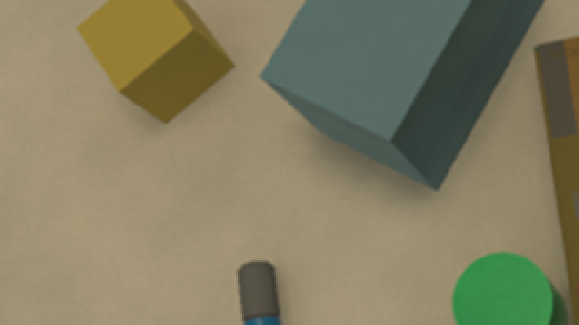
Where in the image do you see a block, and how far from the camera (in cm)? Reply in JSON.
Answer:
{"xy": [410, 29], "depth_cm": 20.0}

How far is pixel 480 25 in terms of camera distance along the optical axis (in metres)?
0.206

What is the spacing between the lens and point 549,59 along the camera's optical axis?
0.210 metres

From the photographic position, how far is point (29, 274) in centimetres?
26.0

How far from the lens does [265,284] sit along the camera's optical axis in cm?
22.7

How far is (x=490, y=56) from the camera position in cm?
21.7

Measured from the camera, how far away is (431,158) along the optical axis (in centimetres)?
21.4

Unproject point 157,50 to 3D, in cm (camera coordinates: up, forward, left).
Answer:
(2.6, 23.8, 3.0)

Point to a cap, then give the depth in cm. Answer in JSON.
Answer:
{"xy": [509, 308], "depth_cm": 19.2}

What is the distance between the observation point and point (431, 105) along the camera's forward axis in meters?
0.203

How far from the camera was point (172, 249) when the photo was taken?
0.247 meters
